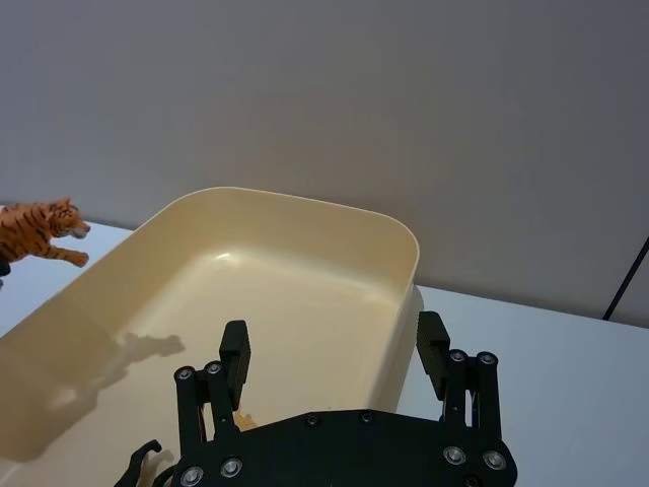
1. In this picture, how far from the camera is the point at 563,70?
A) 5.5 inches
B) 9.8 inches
B)
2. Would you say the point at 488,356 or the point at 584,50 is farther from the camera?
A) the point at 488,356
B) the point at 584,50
B)
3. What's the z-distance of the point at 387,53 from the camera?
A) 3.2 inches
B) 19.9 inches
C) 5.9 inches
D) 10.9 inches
D)
